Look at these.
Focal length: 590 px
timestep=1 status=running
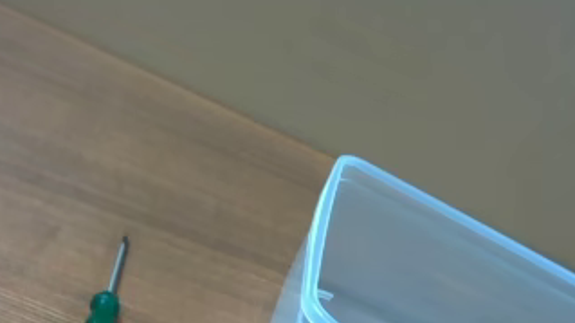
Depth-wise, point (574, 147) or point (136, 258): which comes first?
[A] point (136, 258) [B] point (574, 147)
A
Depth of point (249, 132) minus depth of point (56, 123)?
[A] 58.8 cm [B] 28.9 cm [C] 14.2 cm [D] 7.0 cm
C
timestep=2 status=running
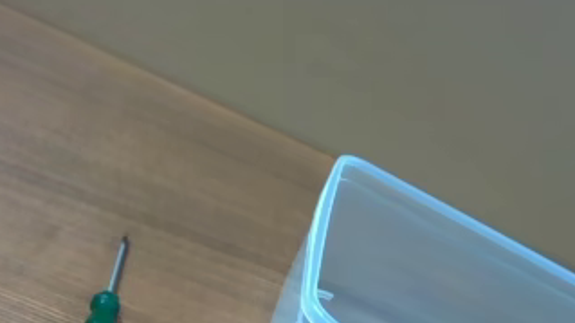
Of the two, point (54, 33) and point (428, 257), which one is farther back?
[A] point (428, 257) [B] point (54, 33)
B
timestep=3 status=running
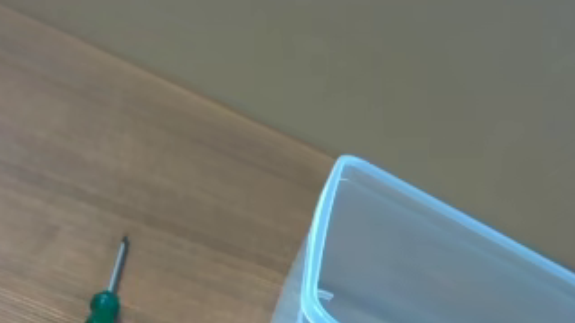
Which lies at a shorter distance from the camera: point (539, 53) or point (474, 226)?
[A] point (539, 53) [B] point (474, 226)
B
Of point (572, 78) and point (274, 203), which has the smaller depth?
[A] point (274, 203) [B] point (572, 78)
A
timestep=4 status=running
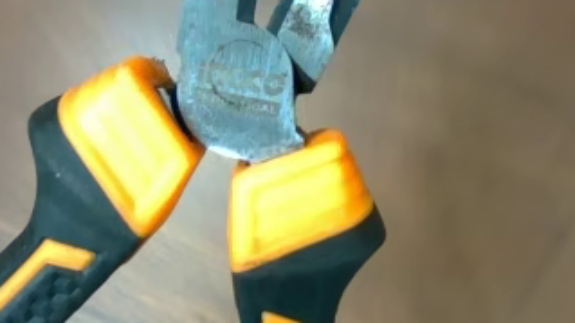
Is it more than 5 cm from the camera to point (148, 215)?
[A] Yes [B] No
A
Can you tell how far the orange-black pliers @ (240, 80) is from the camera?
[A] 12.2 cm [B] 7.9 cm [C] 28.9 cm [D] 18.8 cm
B
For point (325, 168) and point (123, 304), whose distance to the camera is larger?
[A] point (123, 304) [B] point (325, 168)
A
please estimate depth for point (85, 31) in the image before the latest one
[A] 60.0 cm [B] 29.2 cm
A
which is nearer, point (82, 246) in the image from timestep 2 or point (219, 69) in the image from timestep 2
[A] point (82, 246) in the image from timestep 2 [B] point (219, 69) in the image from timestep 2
A
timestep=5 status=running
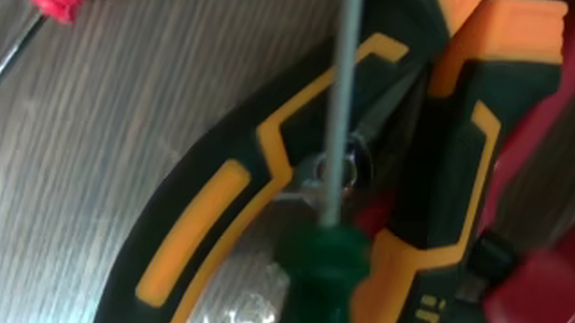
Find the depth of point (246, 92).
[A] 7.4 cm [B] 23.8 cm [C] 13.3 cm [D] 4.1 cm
C
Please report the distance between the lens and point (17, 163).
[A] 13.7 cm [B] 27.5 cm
A
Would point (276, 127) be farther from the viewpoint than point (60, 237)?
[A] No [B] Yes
A
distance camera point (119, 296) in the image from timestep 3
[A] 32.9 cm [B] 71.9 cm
A
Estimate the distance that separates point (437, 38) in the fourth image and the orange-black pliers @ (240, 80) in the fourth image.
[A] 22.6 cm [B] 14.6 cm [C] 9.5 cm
B
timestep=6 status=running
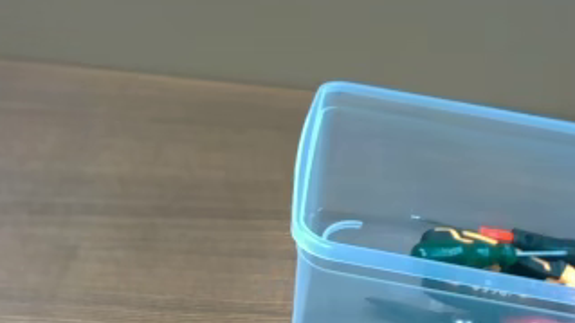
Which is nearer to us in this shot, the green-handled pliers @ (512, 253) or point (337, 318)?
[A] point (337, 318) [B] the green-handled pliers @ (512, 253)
A
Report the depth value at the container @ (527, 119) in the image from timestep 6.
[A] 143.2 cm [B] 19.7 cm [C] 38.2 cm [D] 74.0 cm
C
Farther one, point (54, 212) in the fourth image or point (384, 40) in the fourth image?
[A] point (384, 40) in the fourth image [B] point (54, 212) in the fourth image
A
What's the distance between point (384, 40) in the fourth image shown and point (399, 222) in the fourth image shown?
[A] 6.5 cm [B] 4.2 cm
A
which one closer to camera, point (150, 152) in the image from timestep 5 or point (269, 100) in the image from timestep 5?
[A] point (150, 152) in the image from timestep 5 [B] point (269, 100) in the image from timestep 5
B
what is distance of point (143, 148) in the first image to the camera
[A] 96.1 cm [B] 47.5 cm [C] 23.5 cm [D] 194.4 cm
B
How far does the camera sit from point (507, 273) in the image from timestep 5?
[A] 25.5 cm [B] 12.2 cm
B
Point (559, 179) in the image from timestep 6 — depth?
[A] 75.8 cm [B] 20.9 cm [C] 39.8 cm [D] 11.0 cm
C
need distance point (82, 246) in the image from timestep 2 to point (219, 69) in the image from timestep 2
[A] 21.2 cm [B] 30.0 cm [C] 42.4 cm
B
